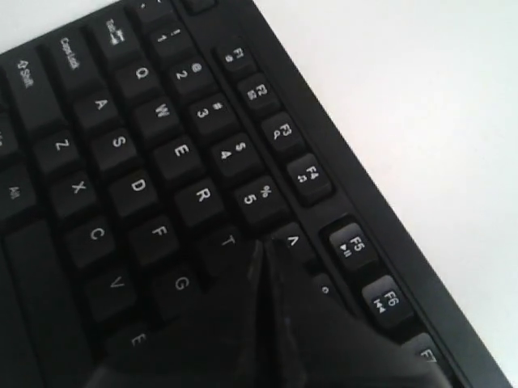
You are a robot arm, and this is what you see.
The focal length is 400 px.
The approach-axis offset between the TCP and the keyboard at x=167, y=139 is 4.4 cm.
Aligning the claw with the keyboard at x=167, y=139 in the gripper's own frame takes 3.5 cm to the left and 3.5 cm up.
